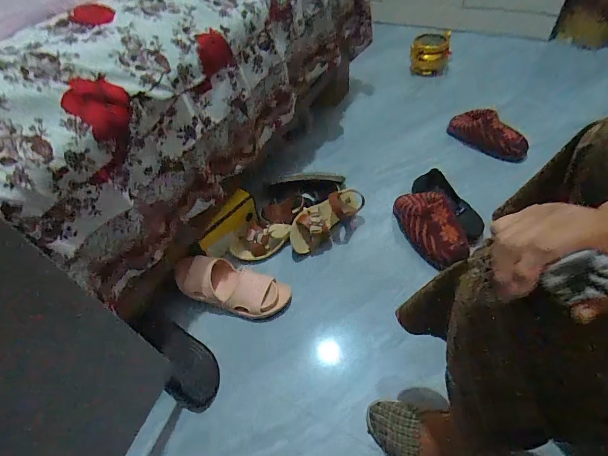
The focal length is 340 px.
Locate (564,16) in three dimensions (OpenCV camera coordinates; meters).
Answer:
(1.003, -0.816, 1.327)

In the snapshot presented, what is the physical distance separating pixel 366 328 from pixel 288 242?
283 mm

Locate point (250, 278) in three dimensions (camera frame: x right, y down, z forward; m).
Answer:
(-0.123, 0.115, 0.785)

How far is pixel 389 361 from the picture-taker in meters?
0.684

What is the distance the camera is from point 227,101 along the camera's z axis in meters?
0.682

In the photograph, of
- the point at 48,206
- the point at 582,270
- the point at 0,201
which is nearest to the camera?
the point at 582,270

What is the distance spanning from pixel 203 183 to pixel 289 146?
320 millimetres

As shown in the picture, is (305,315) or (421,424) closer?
(421,424)

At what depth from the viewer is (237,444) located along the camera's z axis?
0.623m

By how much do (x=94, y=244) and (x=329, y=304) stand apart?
475mm

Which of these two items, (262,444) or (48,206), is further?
(262,444)

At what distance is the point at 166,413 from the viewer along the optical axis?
0.637 meters

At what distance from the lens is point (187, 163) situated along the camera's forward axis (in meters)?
0.653

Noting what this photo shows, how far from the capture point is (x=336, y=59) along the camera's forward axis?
102.3 cm

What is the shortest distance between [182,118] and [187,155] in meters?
0.071

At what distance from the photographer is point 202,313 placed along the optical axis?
29.89 inches

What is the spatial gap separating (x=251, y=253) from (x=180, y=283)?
0.580 feet

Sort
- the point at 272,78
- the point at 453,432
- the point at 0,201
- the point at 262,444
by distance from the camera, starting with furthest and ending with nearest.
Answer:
the point at 272,78 → the point at 262,444 → the point at 453,432 → the point at 0,201

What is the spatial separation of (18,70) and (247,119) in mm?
405

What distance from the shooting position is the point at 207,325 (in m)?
0.751

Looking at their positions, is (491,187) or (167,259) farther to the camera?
(491,187)

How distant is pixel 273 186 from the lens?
0.937m

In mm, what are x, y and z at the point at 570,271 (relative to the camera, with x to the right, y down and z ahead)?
(178, 29, 230)
